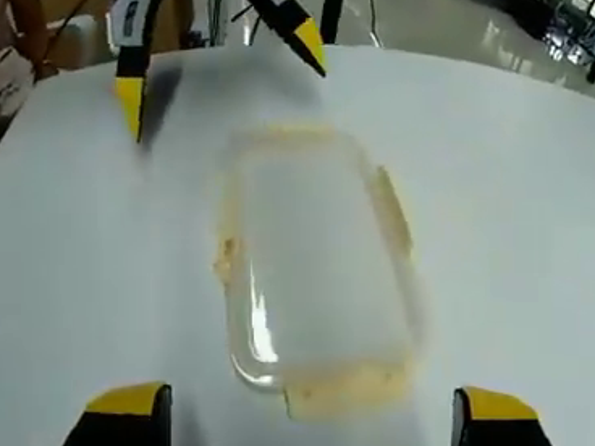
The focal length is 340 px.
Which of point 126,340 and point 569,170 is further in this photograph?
point 569,170

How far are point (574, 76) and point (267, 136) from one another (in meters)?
3.668

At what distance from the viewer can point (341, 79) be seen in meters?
0.320

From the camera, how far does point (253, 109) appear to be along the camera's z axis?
27.9cm

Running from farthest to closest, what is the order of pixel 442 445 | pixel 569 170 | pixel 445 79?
pixel 445 79, pixel 569 170, pixel 442 445

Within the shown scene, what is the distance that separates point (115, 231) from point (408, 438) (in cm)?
21.3

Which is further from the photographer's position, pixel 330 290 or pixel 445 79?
pixel 445 79

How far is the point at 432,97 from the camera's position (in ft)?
1.058

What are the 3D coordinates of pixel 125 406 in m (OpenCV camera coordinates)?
(-0.052, 0.055, 0.083)

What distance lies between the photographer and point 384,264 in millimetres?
204

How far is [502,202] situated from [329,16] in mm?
523

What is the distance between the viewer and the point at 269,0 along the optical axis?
0.691 feet

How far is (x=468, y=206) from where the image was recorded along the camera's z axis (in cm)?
24.0

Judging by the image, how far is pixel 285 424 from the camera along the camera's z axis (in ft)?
0.487

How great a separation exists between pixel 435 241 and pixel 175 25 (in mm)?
1835

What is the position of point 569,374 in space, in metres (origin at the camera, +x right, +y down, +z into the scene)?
(0.190, 0.107, 0.164)

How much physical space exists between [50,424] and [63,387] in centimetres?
2.5

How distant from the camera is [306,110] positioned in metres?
0.284

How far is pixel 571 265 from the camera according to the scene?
21.7cm

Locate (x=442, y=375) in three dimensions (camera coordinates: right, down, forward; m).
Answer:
(0.081, 0.086, 0.166)

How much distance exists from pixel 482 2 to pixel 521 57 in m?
1.429

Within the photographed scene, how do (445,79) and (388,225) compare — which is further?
(445,79)

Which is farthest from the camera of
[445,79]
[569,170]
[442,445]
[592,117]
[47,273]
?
[592,117]
